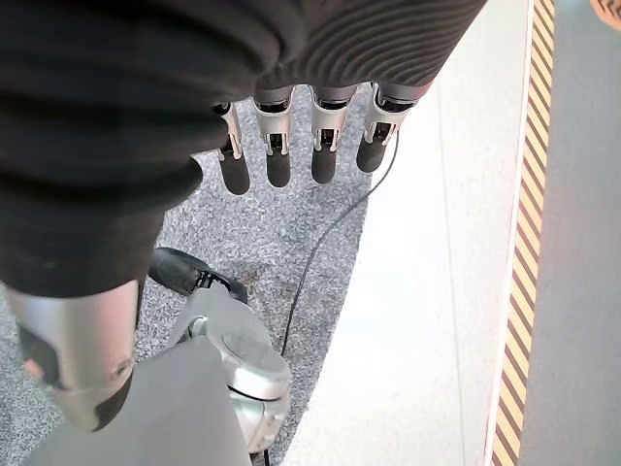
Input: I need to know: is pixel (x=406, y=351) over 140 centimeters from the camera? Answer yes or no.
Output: No
